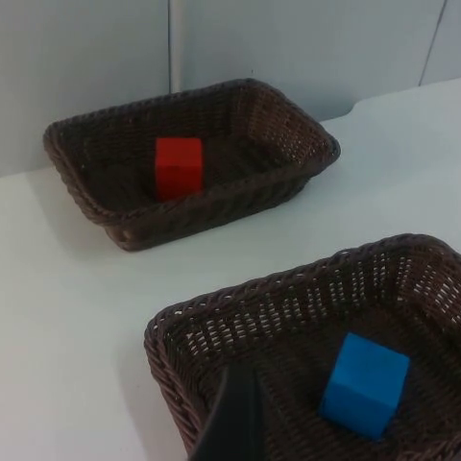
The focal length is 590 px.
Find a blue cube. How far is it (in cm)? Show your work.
Position in the image: (362, 396)
Endpoints: (348, 428), (381, 346)
Span in pixels = sqrt((381 - 348)**2 + (428 - 346)**2) = 88 px
Physical span ~ 6.7 cm
Distance from the camera = focal length * physical span / span in pixels = 590 * 6.7 / 88 = 44.9 cm
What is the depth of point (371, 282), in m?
0.543
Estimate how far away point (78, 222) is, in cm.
64.3
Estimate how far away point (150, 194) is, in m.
0.657
